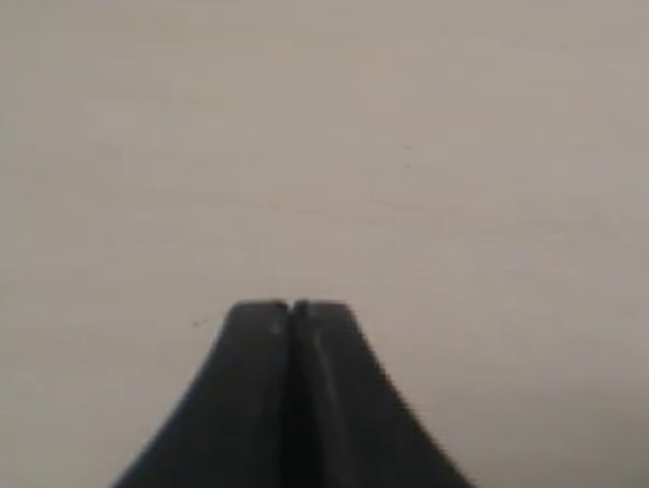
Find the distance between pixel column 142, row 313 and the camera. 39.1 cm
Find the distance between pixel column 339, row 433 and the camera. 9.0 cm
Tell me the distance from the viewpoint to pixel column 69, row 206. 43.2 cm
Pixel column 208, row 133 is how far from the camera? 48.5 cm
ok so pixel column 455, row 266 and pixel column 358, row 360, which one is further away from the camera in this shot pixel column 455, row 266
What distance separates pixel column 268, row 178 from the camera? 46.3 cm
